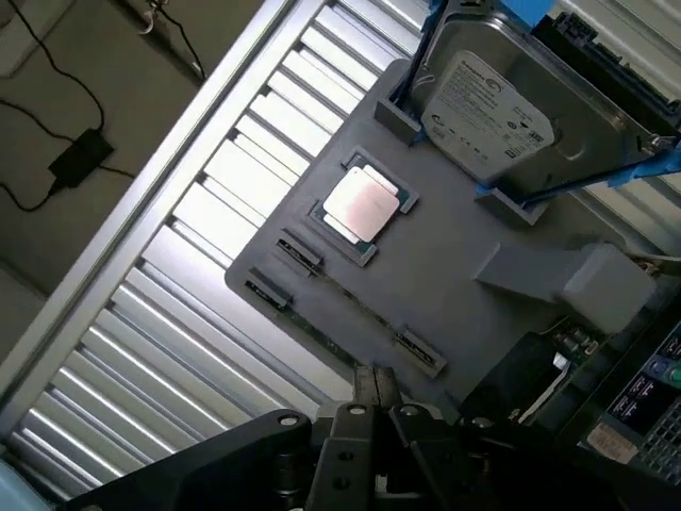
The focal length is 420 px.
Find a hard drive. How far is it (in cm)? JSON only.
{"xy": [491, 101], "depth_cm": 19.8}
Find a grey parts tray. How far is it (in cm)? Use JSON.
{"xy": [459, 249], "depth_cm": 30.2}
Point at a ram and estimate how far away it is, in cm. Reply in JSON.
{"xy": [376, 317], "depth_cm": 30.3}
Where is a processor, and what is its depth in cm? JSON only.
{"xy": [365, 203], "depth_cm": 28.8}
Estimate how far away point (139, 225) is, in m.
0.31
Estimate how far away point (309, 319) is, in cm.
30.7
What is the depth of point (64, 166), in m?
1.15
